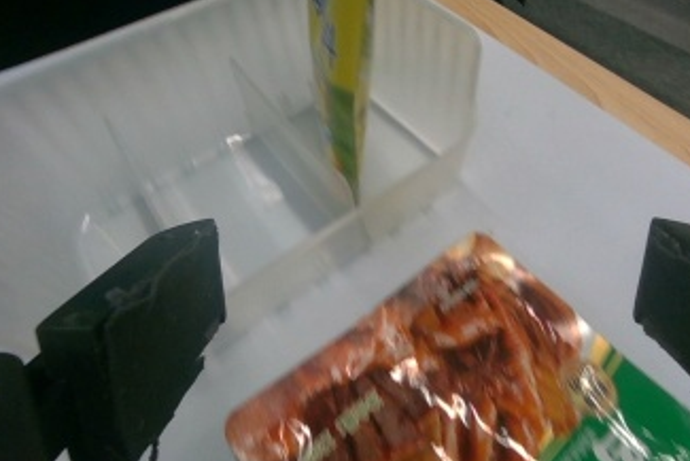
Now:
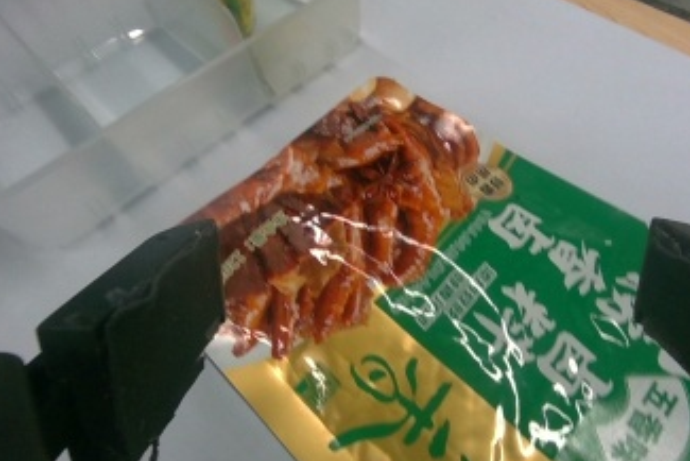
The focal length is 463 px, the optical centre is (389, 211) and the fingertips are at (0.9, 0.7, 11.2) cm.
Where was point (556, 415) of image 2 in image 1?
out of view
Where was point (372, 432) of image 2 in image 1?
out of view
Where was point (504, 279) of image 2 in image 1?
out of view
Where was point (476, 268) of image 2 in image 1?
out of view
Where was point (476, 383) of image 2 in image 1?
out of view
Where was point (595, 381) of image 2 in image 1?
out of view
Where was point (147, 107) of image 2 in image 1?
[267, 270]
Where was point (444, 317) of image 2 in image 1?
out of view
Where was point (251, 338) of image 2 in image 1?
out of view
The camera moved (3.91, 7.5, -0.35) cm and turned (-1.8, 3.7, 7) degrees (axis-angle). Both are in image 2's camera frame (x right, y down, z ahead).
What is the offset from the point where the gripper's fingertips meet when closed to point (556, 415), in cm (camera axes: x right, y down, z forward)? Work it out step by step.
Same point in image 1: out of view, so can't triangulate
Depth: about 15.8 cm
Right of the camera = (x - centre x) * depth / focal length = (556 - 389) * 15.8 / 463 = 5.7 cm
Down from the camera = (y - centre y) * depth / focal length = (415 - 211) * 15.8 / 463 = 7.0 cm
From the fingertips = (right, down, depth) - fingertips = (5.7, 7.0, 15.8) - (0.9, 0.7, 11.2) = (4.8, 6.3, 4.6) cm
Would closing now pinch that exact spot? no
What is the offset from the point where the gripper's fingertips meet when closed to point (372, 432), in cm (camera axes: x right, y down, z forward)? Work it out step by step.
Same point in image 1: out of view, so can't triangulate
Depth: about 16.2 cm
Right of the camera = (x - centre x) * depth / focal length = (372 - 389) * 16.2 / 463 = -0.6 cm
Down from the camera = (y - centre y) * depth / focal length = (432 - 211) * 16.2 / 463 = 7.7 cm
From the fingertips = (right, down, depth) - fingertips = (-0.6, 7.7, 16.2) - (0.9, 0.7, 11.2) = (-1.5, 7.0, 5.0) cm
Would closing now pinch that exact spot? no
